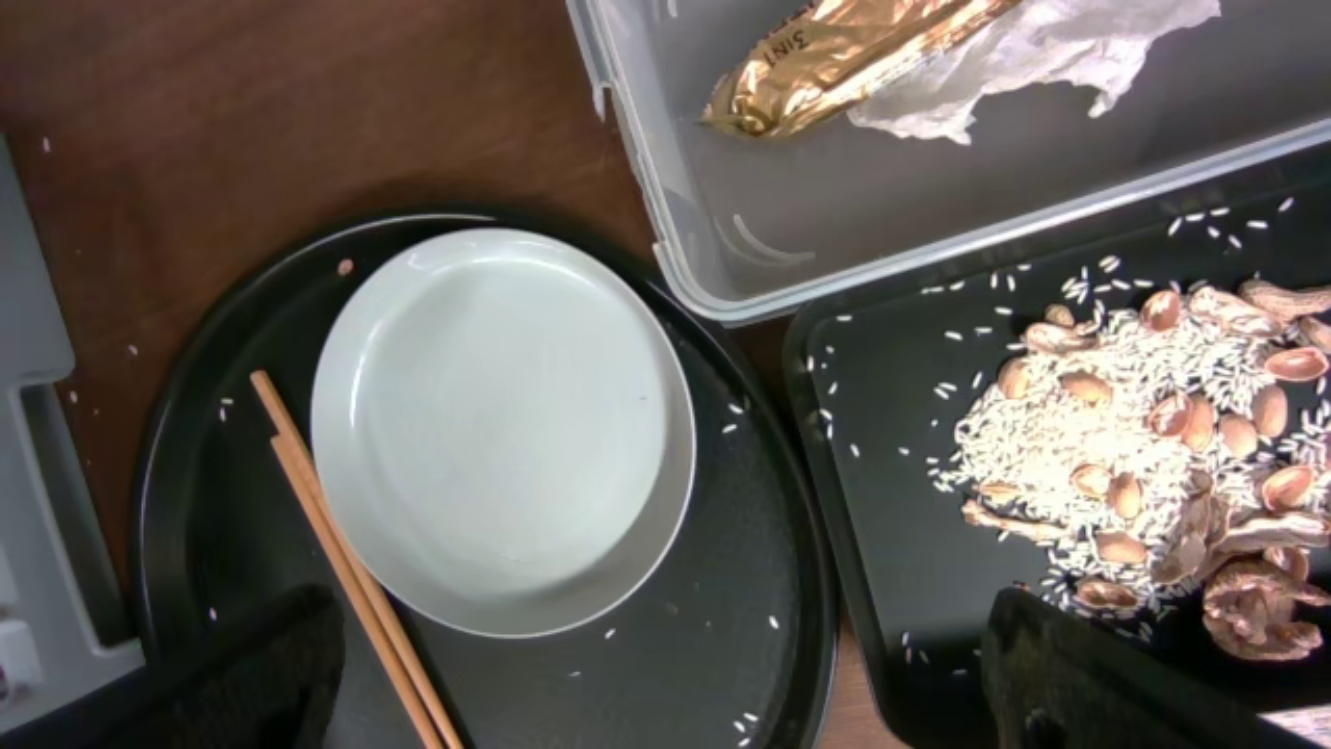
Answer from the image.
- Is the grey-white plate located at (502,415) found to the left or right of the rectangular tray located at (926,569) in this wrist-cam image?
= left
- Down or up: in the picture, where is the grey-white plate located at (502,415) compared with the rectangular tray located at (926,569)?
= up
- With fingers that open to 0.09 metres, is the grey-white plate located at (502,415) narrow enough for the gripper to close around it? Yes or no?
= No
